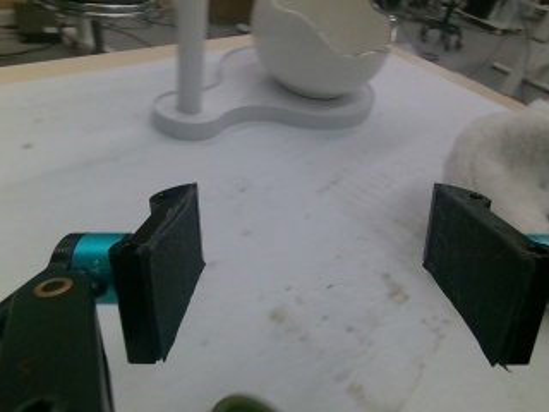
- Please tell me the depth of the surface at column 426, row 50 as seen from the camera. Use centimetres. Reply in plain English.
- Seen from the camera, the surface at column 426, row 50 lies at a depth of 309.9 cm.
- Is the surface at column 479, row 98 out past 25 cm from the camera? True or false?
- true
- Please report the distance between the lens and the surface at column 254, row 160. Use centimetres. Reply in plain English.
- Seen from the camera, the surface at column 254, row 160 lies at a depth of 29.0 cm.
- How far apart are the surface at column 254, row 160 and the surface at column 343, row 333 in real space, point to point in centimetres? Reply in plain English.
- A straight line from the surface at column 254, row 160 to the surface at column 343, row 333 would be 15.1 cm long.
